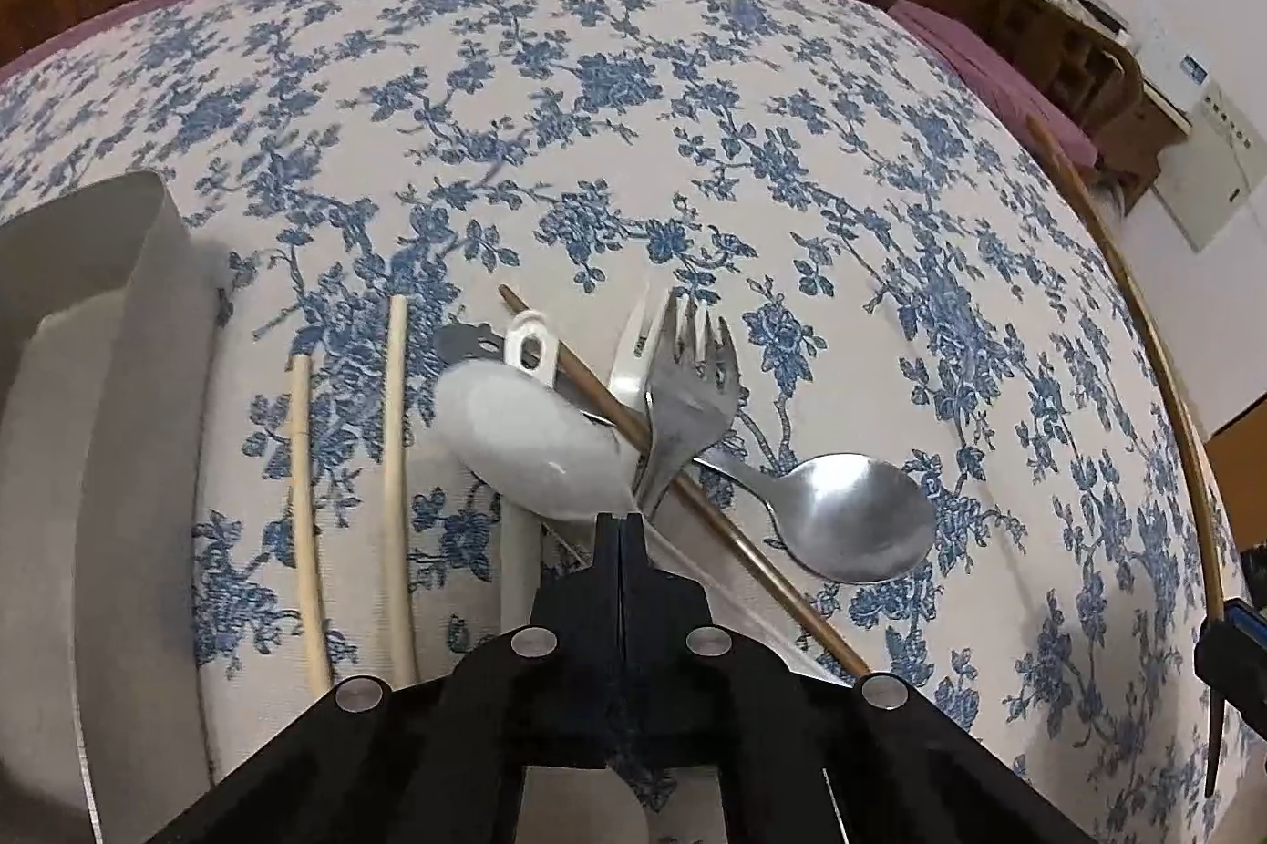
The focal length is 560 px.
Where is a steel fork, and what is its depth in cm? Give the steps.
Position in the image: (693, 378)
Endpoints: (645, 403), (735, 414)
Span in pixels = √((735 - 645)² + (414 - 403)²) = 91 px
Real span ≈ 2.5 cm
Depth = focal length × real span / span in pixels = 560 × 2.5 / 91 = 15.4 cm
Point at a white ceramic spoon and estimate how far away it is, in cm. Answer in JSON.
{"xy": [528, 431], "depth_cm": 13.3}
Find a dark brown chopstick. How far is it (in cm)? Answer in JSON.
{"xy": [737, 547], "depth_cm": 15.3}
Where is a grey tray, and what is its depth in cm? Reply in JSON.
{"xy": [165, 336], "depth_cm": 12.2}
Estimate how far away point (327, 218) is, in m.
0.192
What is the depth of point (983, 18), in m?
0.954
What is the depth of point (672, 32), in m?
0.322
